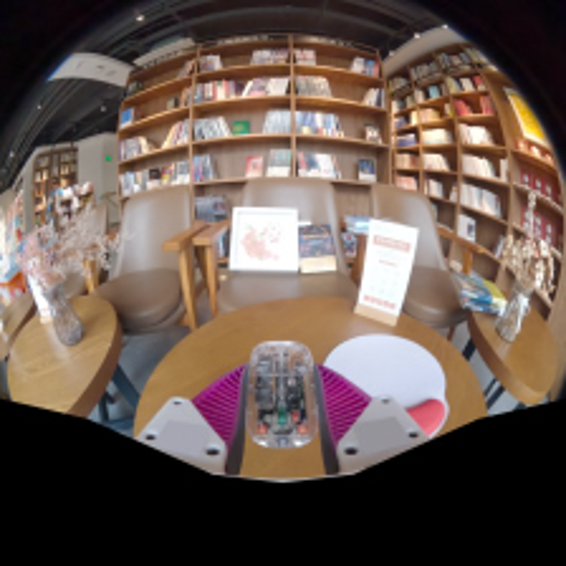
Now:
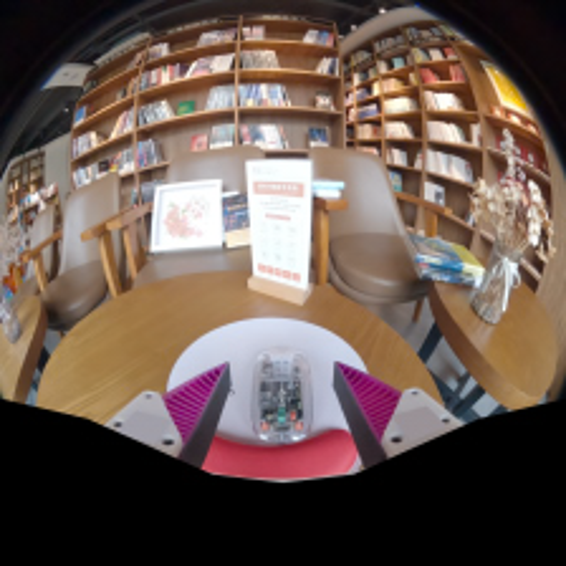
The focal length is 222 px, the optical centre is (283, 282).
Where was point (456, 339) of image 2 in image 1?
[485, 352]
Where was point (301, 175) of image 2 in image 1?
[409, 237]
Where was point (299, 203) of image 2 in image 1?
[405, 256]
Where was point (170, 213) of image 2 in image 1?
[248, 235]
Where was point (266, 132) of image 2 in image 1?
[321, 161]
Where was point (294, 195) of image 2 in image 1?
[402, 250]
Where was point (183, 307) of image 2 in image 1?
[306, 324]
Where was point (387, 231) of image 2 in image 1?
[431, 265]
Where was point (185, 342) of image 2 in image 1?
[322, 351]
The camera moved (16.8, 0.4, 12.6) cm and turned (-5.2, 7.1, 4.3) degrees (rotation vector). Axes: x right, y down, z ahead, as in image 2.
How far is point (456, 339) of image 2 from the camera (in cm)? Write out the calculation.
Same point in image 1: (485, 352)
Lens distortion: too large to triangulate
Estimated depth: about 29.6 cm
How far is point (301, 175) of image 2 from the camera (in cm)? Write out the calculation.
Same point in image 1: (409, 237)
Lens distortion: too large to triangulate
Estimated depth: about 26.9 cm
